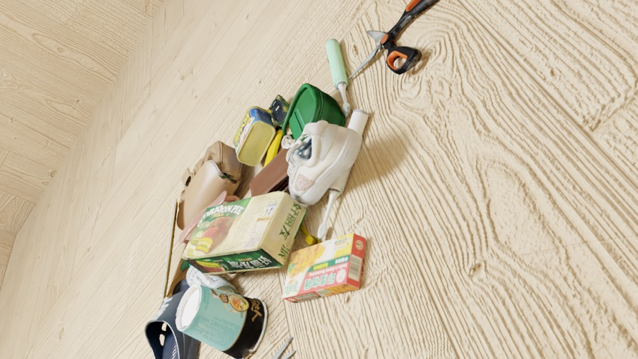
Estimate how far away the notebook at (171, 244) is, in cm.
140.4
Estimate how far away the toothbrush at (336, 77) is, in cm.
119.2
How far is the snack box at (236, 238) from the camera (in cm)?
112.9
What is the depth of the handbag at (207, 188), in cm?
138.9
